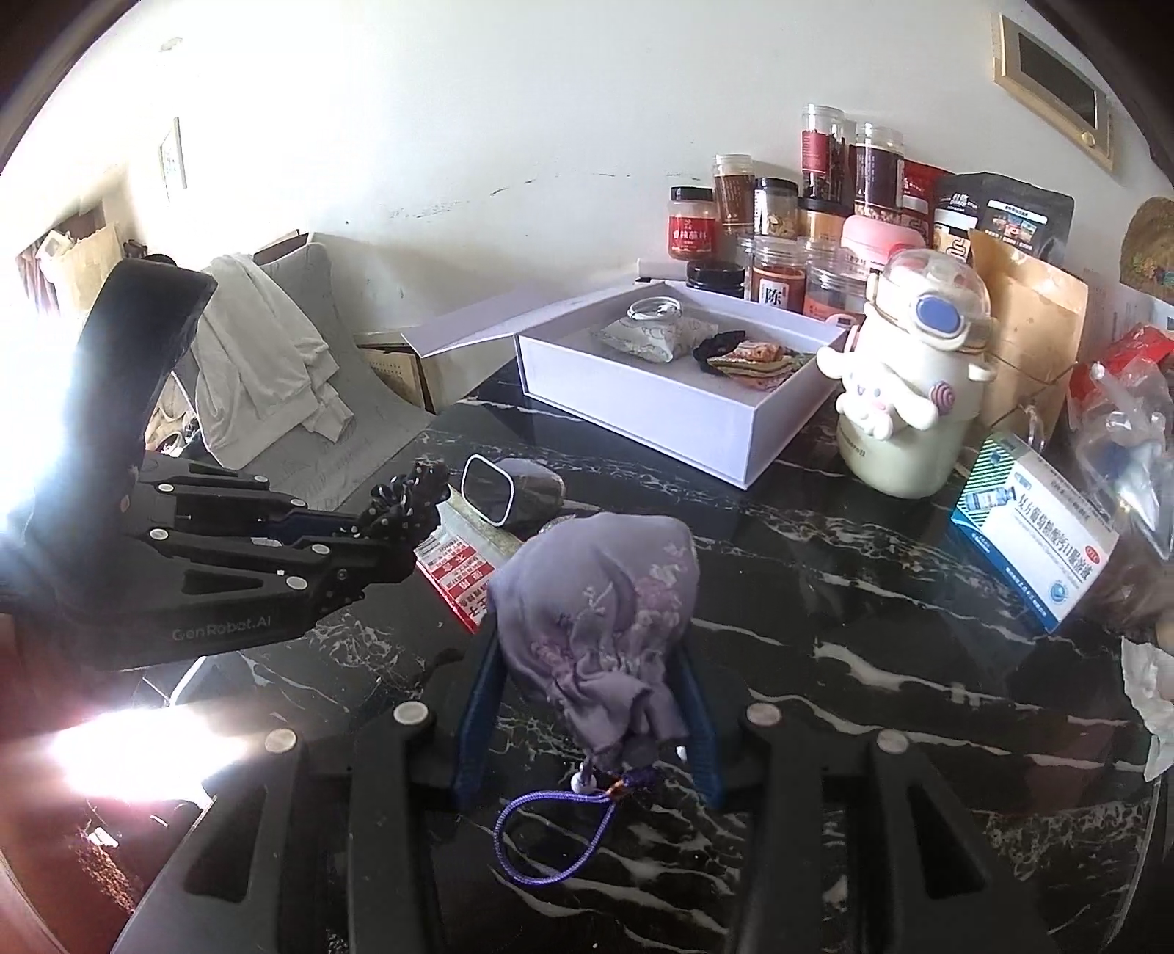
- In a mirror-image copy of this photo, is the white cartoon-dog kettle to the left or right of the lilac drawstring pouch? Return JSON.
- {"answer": "left"}
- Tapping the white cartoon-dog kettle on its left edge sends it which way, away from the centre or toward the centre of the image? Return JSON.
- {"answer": "away from the centre"}
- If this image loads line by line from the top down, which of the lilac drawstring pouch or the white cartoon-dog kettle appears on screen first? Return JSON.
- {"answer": "the white cartoon-dog kettle"}
